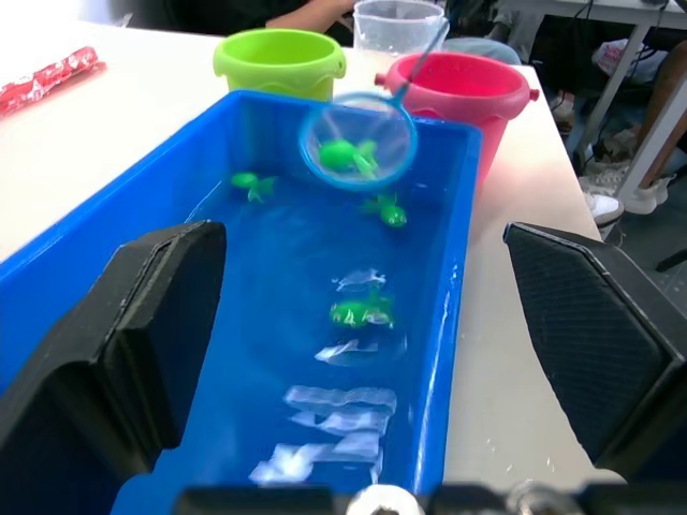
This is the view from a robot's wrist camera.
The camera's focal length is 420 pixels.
### What is the Euclidean distance between the surface at (427, 481) and the surface at (237, 235)?
21.9 cm

### What is the Euclidean distance between the surface at (361, 214) and the surface at (293, 35)?
21.7 cm

### What is the Euclidean distance between the surface at (71, 55) and the surface at (148, 307)?
62.0 cm

### Identify whichever of the surface at (361, 214) and the surface at (71, 55) lies farther from the camera.
The surface at (71, 55)

